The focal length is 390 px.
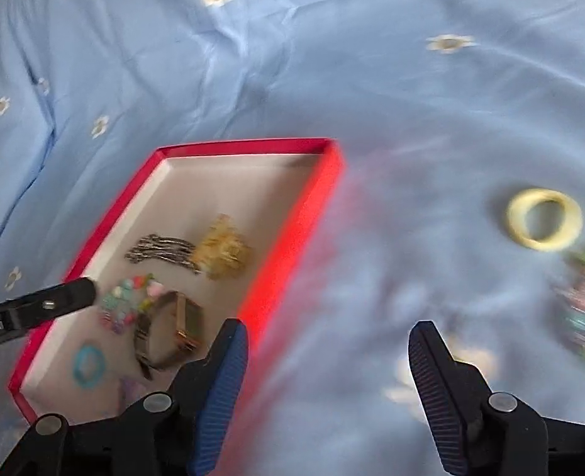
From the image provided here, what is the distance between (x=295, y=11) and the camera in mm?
431

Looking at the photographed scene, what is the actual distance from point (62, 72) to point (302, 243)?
0.73m

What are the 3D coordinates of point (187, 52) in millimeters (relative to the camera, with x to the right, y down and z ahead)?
(-158, -267, 504)

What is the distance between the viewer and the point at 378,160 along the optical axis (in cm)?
26.8

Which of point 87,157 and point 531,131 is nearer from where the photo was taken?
point 531,131

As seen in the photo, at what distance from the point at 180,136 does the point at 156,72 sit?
0.15 metres

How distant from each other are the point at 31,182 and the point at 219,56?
523 millimetres

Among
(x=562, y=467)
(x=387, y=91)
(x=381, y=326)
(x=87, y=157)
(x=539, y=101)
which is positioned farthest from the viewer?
(x=87, y=157)

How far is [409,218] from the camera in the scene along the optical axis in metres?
0.23

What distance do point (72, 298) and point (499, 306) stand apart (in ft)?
0.77

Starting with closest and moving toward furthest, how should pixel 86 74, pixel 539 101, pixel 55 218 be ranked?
pixel 539 101 → pixel 55 218 → pixel 86 74

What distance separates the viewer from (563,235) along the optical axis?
16.5 centimetres

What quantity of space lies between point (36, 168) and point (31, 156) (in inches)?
1.18

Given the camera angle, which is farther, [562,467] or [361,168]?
[361,168]

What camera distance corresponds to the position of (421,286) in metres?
0.20

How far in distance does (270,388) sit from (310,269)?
0.08m

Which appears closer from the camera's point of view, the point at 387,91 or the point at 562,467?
the point at 562,467

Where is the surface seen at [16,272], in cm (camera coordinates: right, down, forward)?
(-41.2, 5.3, 46.7)

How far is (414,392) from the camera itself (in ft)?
0.53

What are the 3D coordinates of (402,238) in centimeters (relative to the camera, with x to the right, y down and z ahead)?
(6.4, 0.0, 21.9)

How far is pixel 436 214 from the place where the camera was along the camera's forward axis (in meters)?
0.22

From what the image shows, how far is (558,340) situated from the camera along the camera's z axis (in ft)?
0.46

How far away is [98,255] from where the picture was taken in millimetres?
334
